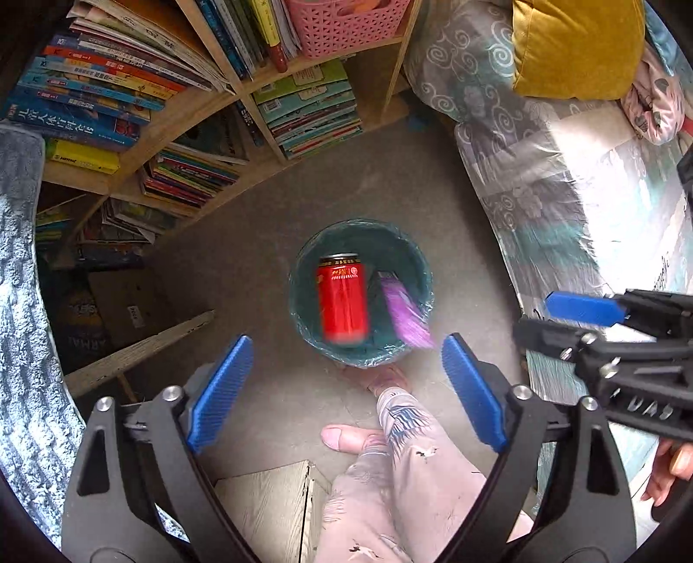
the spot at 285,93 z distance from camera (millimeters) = 437
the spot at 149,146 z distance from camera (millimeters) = 308
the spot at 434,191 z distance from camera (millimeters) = 703
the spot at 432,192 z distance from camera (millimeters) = 703
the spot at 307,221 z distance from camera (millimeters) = 696
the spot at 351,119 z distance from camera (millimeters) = 595
